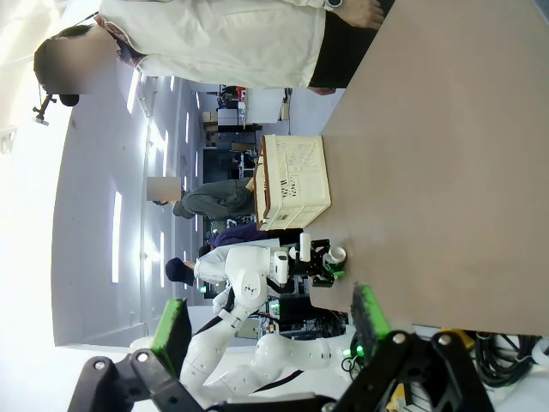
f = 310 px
Q: Tell me the distance from the viewpoint to the spot at pixel [195, 59]. (in centimeters) Leave out the unit.
A: 74.5
Q: Not the pixel distance, the real one: how far is the spot at pixel [220, 143] from the spot at pixel [414, 127], in centimeters? Leave out the unit.
A: 551.6
Q: What distance separates the spot at pixel [414, 127] from the camera, in centimeters? Leave out the unit.
A: 49.0
Q: What's the camera depth reading for the spot at pixel [475, 217], in centimeters? Leave out the unit.
A: 35.8
Q: Find the depth of the spot at pixel [220, 143]. (in centimeters) Leave out the unit.
A: 573.0
Q: Estimate how far from the lens the spot at pixel [385, 67] is. (in centimeters) Leave out the unit.
A: 56.3
Q: From this vantage point, how far off is the spot at pixel [160, 170], in centimeters? Leave out the unit.
A: 497.1
